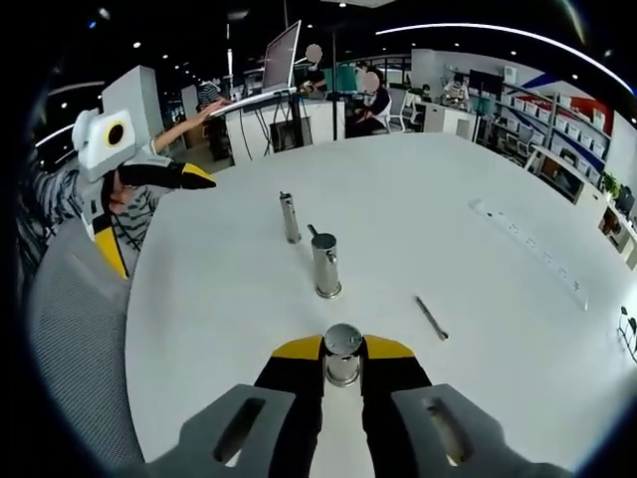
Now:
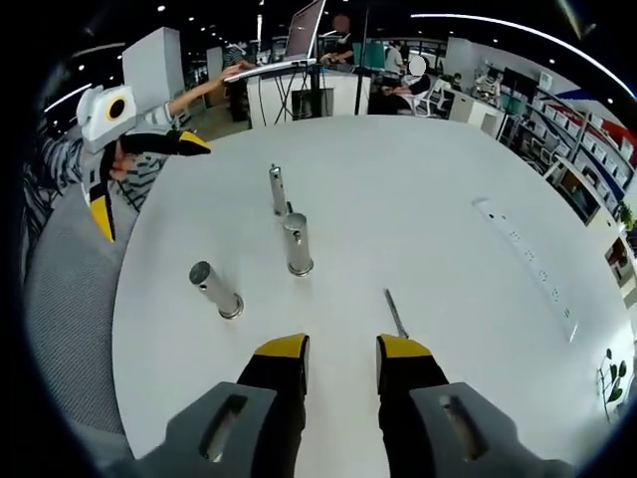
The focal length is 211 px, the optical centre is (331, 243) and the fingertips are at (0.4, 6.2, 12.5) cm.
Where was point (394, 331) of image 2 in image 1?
[431, 334]
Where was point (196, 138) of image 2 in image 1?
[200, 171]
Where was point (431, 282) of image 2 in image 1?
[453, 282]
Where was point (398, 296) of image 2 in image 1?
[429, 299]
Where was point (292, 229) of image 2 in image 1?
[323, 250]
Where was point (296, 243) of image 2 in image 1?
[328, 264]
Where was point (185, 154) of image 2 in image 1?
[189, 188]
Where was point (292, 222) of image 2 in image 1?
[321, 243]
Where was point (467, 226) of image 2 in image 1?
[470, 227]
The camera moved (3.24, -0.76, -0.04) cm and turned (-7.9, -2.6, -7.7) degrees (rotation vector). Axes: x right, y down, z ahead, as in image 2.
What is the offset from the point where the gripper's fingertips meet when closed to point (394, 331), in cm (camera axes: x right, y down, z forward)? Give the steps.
In image 1: (431, 334)
Lens distortion: too large to triangulate
Depth ~ 17.0 cm
Right of the camera ~ 5.6 cm
Down from the camera ~ 7.8 cm
Offset = (right, down, depth) - fingertips = (5.6, 7.8, 17.0) - (0.4, 6.2, 12.5) = (5.2, 1.6, 4.5) cm
Would the fingertips close on that exact spot? no
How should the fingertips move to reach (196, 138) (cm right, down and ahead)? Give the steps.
In image 1: (200, 171)
Lens distortion: too large to triangulate
Depth ~ 19.9 cm
Right of the camera ~ -16.7 cm
Down from the camera ~ -13.1 cm
Offset = (right, down, depth) - fingertips = (-16.7, -13.1, 19.9) - (0.4, 6.2, 12.5) = (-17.1, -19.3, 7.4) cm
Would the fingertips close on that exact spot? no
